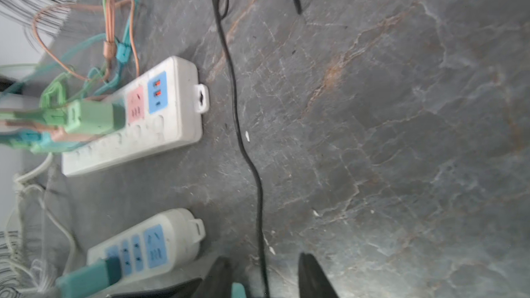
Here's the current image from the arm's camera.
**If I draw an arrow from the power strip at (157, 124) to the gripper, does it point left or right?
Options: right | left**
right

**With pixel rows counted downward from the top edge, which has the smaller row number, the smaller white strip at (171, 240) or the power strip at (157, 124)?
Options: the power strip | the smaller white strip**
the power strip

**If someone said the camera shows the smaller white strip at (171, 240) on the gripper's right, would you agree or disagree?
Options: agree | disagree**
disagree

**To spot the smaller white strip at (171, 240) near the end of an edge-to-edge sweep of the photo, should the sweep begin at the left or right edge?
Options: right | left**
right

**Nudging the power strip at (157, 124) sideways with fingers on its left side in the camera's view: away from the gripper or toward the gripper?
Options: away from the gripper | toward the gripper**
toward the gripper

